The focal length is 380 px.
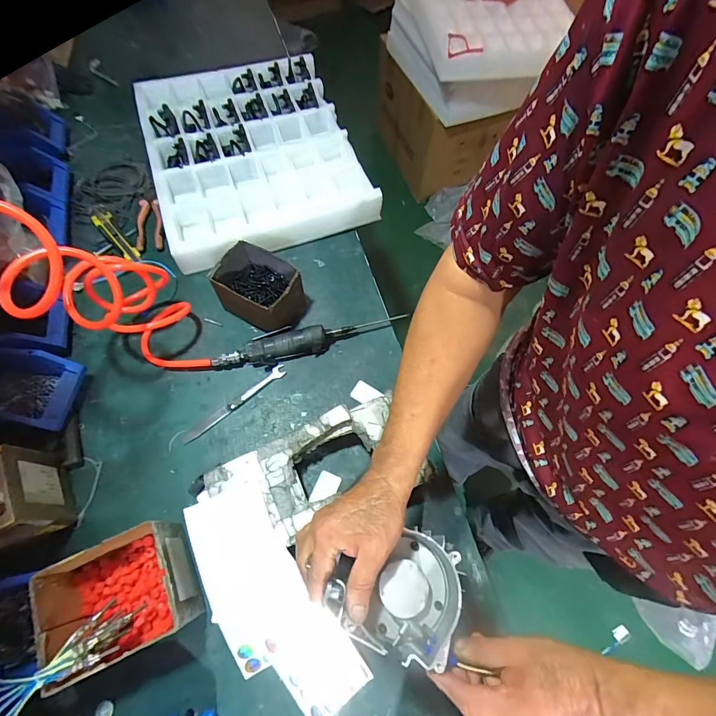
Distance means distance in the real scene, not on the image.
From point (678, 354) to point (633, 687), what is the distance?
30.4 centimetres

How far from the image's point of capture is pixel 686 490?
0.708 ft

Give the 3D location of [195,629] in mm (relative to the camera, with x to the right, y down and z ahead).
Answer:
(-230, 385, 532)

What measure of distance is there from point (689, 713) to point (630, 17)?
1.482 feet

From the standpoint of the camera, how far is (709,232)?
0.156 meters

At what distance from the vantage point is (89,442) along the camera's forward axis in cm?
61.5

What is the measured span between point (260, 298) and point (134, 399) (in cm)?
27.6

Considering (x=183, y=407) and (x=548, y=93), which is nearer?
(x=548, y=93)

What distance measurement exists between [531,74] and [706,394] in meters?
1.542

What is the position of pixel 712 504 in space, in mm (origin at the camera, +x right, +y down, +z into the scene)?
(195, 81, 206)

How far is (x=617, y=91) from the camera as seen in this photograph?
0.169 metres

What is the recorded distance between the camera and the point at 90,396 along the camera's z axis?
0.643m

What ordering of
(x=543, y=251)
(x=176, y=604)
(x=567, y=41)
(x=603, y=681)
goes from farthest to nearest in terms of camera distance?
(x=176, y=604) → (x=603, y=681) → (x=543, y=251) → (x=567, y=41)

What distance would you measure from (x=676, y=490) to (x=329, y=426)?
429mm

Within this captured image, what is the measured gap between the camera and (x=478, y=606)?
0.545 metres

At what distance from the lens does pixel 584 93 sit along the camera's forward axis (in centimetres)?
18.7

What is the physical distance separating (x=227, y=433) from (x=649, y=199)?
611 millimetres

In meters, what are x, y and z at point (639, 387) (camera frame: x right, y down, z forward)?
(0.155, 0.016, 0.207)

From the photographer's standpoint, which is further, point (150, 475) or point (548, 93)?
point (150, 475)

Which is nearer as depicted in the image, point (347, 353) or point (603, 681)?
point (603, 681)

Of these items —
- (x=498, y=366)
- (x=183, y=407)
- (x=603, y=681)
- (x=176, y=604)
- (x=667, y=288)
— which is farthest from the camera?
(x=183, y=407)

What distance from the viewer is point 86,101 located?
0.867 m

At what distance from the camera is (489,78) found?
121.8cm
